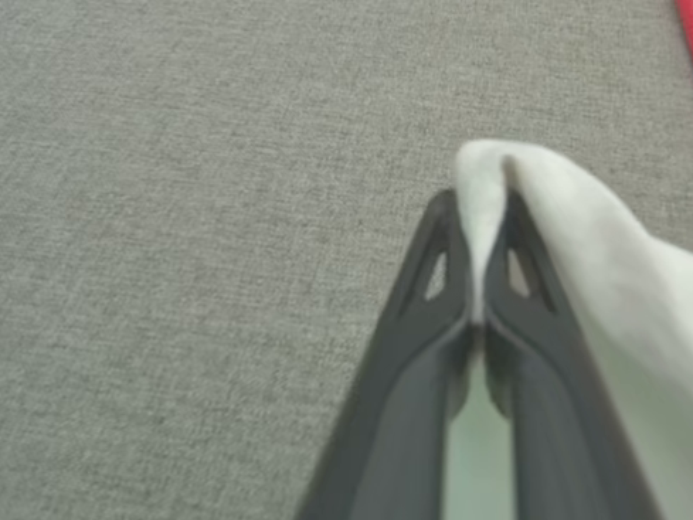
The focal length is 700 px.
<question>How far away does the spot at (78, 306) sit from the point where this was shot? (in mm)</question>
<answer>Looks like 167 millimetres.</answer>
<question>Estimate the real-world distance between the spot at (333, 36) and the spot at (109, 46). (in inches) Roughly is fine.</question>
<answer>3 inches</answer>
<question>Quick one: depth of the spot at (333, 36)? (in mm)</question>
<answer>Around 223 millimetres.</answer>
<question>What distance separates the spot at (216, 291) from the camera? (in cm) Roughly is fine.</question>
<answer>The spot at (216, 291) sits about 17 centimetres away.</answer>
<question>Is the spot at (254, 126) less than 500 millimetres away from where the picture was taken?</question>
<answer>Yes</answer>
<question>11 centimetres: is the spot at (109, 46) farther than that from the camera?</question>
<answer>Yes</answer>
